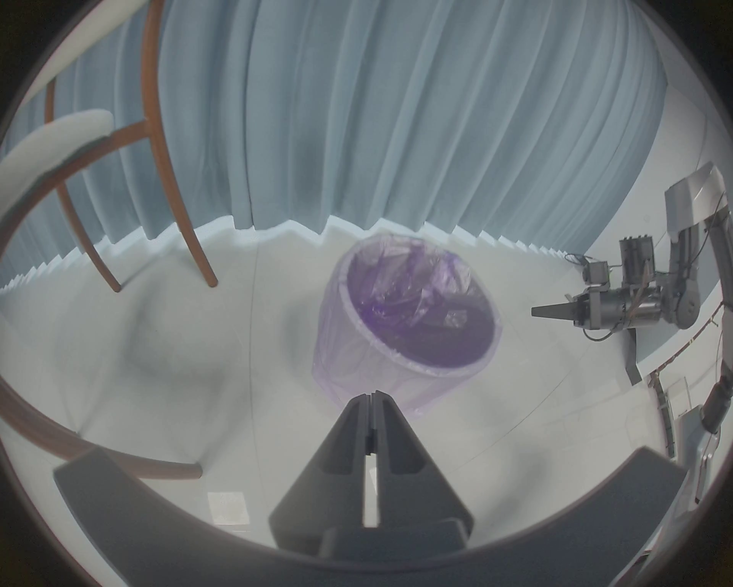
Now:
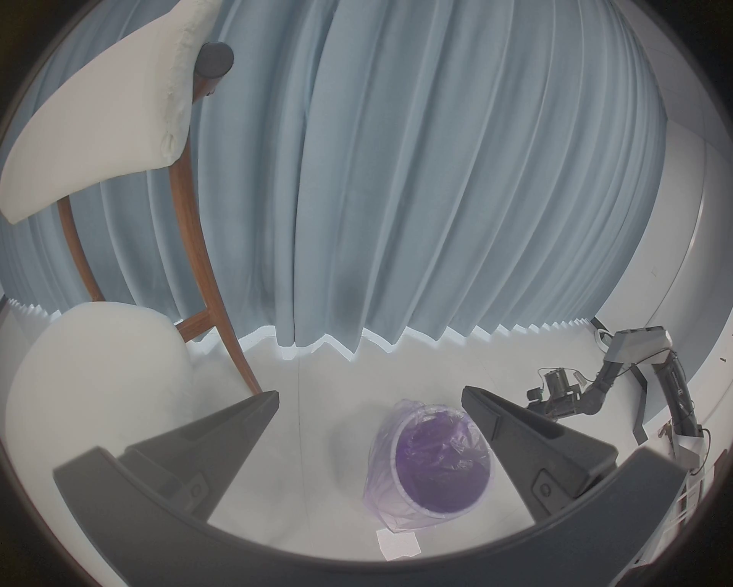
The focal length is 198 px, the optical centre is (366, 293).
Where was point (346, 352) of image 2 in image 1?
[312, 236]
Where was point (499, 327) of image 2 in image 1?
[483, 233]
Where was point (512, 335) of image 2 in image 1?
[498, 246]
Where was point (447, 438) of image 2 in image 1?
[427, 283]
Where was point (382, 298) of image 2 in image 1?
[349, 174]
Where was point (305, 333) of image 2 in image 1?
[263, 211]
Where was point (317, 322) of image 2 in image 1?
[276, 198]
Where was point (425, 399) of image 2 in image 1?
hidden
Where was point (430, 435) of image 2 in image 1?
[404, 286]
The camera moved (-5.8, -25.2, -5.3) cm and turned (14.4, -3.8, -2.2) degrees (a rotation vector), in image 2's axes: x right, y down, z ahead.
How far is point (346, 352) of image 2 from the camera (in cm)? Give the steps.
In image 1: (312, 236)
Lens distortion: small
With the camera's turn undone = (312, 236) rotated by (-14.4, 3.8, 2.2) degrees = (329, 286)
Disparity in y = 286 - 352 = -66 px
Pixels from centre = 286 - 293 = -7 px
Depth = (focal length · move down - pixels from centre · move ahead) / disparity = (198 · (-25.2) - (-7) · (-5.3)) / (-66) = (-4989.6 - 37.1) / (-66) = -5026.7 / (-66) = 76.2 cm
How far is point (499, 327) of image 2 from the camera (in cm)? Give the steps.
In image 1: (483, 233)
Lens distortion: too large to triangulate
Depth ≈ 109.5 cm
